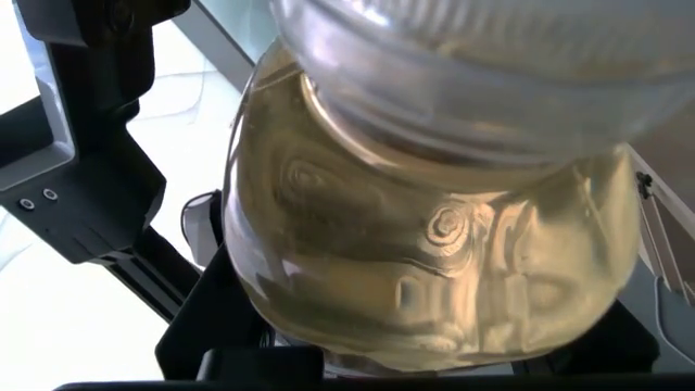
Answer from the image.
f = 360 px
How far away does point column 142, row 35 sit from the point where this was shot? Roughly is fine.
19cm
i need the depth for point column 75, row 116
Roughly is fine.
19cm
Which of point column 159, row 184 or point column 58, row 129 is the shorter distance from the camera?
Point column 58, row 129
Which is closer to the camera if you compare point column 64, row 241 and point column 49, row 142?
Point column 49, row 142
